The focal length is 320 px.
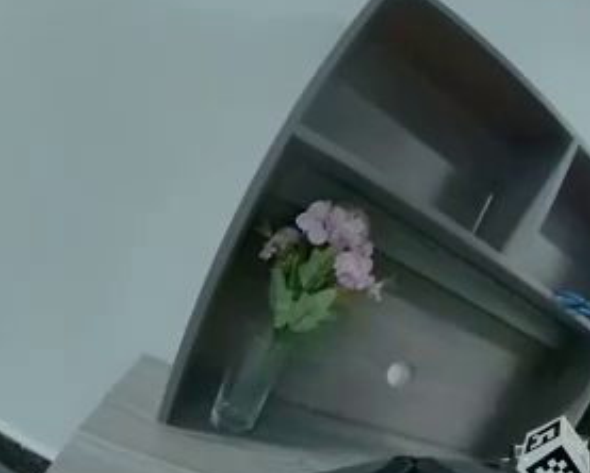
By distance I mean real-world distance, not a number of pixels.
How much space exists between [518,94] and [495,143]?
0.119m

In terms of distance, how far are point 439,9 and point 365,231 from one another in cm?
27.9

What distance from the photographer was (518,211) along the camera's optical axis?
37.4 cm

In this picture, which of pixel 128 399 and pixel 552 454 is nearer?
pixel 552 454

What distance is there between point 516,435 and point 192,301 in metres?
0.656

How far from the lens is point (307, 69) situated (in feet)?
1.595

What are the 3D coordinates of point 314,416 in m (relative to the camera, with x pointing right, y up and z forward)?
(0.016, -0.279, 0.461)

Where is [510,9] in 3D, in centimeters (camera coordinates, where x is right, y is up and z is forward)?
(36.0, 46.3, 47.8)

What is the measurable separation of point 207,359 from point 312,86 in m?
0.352

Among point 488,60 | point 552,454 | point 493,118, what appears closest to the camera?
point 552,454

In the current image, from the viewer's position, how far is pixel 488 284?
454 mm

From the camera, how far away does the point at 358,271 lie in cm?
35.6

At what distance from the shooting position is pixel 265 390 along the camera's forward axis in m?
0.378

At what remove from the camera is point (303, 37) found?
1.600ft

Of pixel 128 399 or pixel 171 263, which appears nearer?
pixel 128 399

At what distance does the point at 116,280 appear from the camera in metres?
0.497

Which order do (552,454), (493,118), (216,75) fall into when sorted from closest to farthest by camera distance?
(552,454) → (493,118) → (216,75)

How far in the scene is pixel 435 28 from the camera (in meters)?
0.348

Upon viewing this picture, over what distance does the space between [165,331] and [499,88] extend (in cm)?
58.7

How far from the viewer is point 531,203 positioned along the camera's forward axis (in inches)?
13.98

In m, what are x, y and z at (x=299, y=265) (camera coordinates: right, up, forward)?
(0.004, -0.032, 0.368)

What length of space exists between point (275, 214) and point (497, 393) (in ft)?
1.726

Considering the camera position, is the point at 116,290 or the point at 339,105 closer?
the point at 339,105
